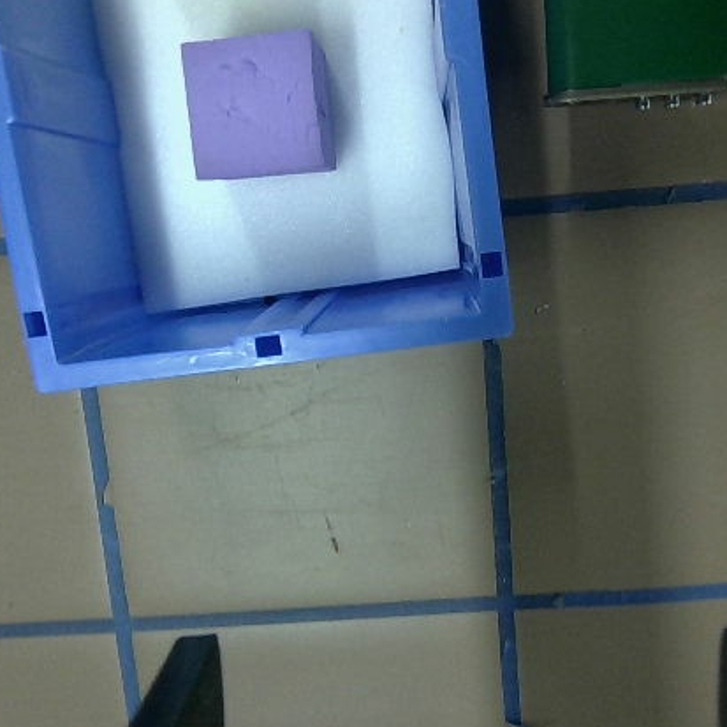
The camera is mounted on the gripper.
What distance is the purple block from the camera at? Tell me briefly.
Looks like 37.5 cm.
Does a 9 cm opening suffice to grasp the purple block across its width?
Yes.
